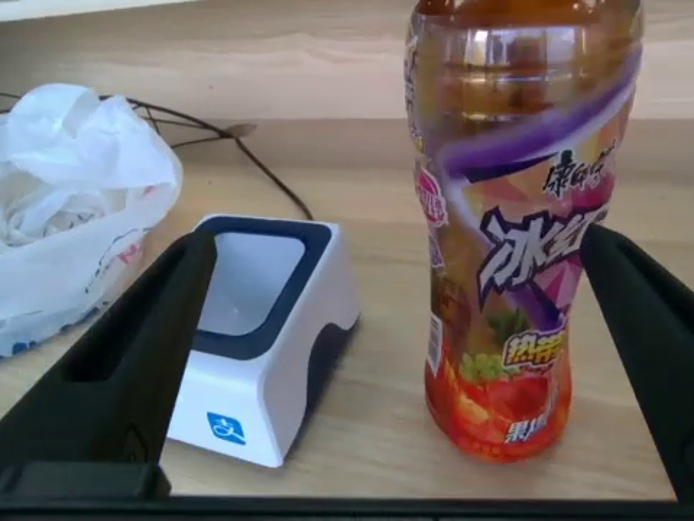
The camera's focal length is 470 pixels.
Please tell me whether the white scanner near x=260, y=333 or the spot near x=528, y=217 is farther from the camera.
It would be the white scanner.

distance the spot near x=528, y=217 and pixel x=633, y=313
40 mm or so.

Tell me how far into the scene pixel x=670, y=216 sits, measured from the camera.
Around 338 mm.

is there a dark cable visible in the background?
Yes, a thin dark cable runs along the back of the surface.

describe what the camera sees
Two black gripper fingers frame a light wooden surface holding a white and dark blue scanner-like device, a labelled drink bottle with Chinese text, and a crumpled white plastic bag on the left.

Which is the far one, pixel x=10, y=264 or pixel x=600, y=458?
Probably pixel x=10, y=264.

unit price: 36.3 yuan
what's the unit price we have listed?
The listed unit price is 36.3 yuan.

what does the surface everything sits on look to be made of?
Light wood or wood-look laminate

